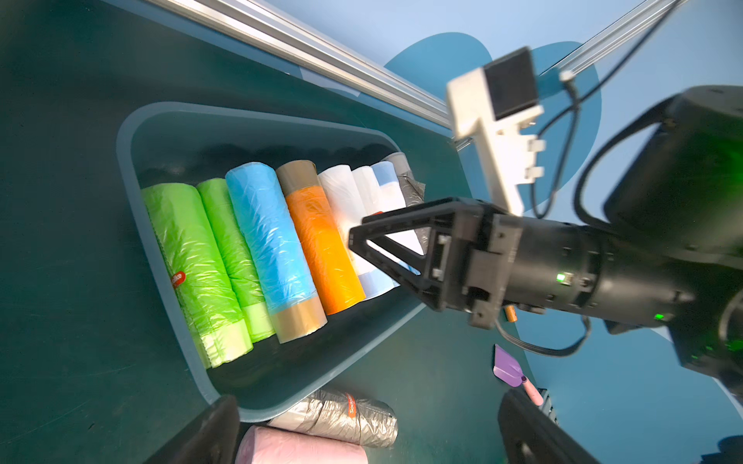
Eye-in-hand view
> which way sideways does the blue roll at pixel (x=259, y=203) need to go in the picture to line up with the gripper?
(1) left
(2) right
(2) right
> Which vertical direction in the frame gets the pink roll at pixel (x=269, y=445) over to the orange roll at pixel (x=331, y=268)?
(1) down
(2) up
(2) up
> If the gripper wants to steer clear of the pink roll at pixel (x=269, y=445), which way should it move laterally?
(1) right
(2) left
(1) right
